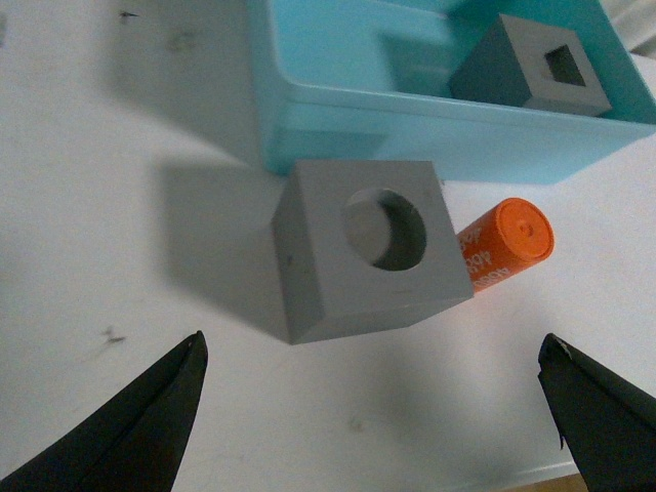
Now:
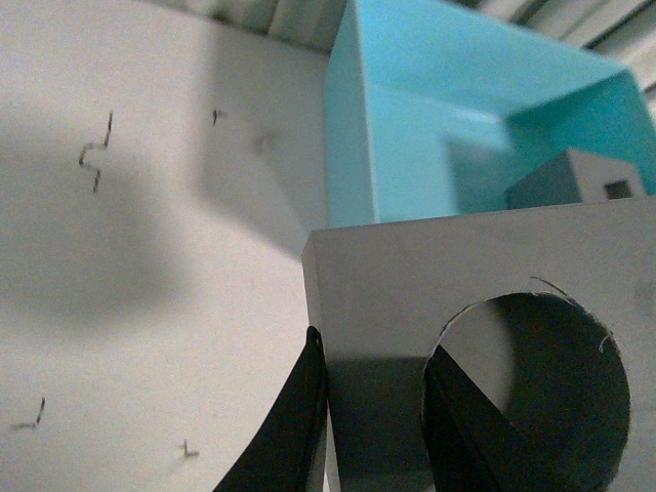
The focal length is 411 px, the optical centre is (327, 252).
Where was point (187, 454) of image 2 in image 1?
[111, 340]
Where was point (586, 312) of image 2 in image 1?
moved
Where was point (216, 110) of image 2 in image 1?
[125, 11]
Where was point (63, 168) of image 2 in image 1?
out of view
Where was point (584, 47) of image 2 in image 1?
out of view
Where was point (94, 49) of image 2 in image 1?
out of view
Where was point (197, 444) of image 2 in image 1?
[120, 329]
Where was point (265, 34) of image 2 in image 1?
out of view
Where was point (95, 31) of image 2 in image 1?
out of view
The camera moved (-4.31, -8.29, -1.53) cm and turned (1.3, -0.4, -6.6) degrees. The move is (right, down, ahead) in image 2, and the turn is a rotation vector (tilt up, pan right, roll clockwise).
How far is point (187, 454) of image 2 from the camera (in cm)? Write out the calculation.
In image 1: (111, 340)
Lens distortion: small
With the camera's turn undone = (111, 340) rotated by (-1.3, 0.4, 6.6) degrees = (104, 324)
Parallax in y = 324 - 454 = -130 px
Pixels from centre = 324 - 252 = 72 px
Depth = (focal length * move down - pixels from centre * move ahead) / parallax = (411 * (-8.29) - 72 * (-1.53)) / (-130) = (-3407.19 - (-110.16)) / (-130) = -3297.03 / (-130) = 25.4 cm
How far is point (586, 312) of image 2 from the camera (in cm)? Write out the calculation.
In image 1: it moved, so can't triangulate
Estimated depth ~ 9.4 cm
